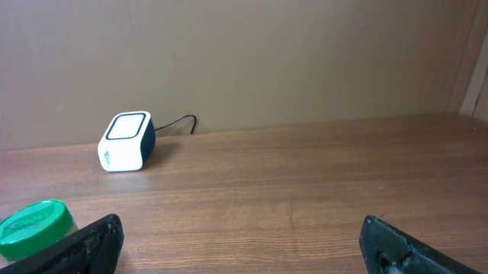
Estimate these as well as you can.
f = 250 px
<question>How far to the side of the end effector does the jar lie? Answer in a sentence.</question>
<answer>It comes to 21.0 cm to the left.</answer>
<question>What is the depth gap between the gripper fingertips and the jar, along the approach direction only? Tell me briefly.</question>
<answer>Close to 12.0 cm.</answer>
